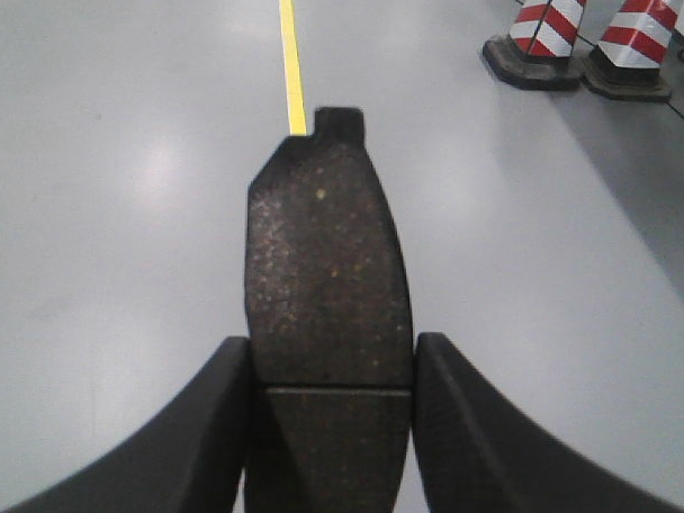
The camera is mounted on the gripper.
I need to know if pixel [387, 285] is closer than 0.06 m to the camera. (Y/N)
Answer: N
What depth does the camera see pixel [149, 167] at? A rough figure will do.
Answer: 1.5 m
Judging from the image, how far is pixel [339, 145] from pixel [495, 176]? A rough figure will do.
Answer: 1.7 m
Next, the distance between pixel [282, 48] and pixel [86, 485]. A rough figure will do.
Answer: 2.2 m
